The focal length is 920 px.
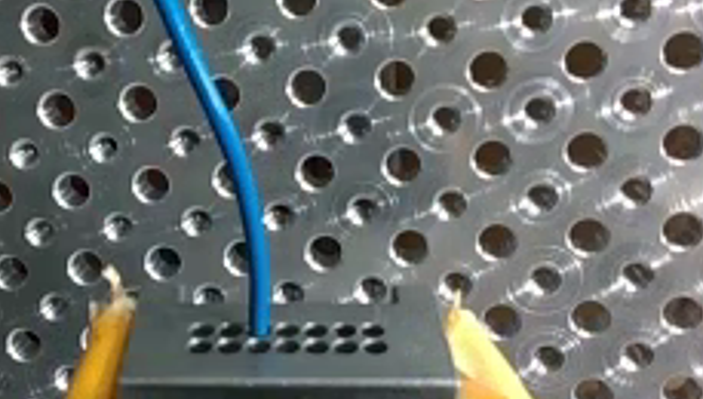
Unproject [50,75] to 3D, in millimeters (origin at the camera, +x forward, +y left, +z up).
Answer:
(212, 70, 29)

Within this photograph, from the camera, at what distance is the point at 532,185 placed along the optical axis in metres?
0.214

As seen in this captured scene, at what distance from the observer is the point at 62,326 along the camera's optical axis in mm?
230

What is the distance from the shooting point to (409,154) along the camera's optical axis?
0.710 feet

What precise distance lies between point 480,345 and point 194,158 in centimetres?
10.8

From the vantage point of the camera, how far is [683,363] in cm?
22.4

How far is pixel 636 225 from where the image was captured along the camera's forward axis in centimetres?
21.5

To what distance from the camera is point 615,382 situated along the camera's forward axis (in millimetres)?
226

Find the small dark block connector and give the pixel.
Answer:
(287, 366)

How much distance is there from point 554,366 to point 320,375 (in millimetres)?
127

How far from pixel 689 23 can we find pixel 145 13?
11.7cm

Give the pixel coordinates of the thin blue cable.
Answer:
[207, 90]

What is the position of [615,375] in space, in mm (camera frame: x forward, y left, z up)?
(226, -62, -42)

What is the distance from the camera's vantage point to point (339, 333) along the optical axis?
123 millimetres

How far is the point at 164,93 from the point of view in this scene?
212 mm

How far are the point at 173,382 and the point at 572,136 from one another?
0.127 m
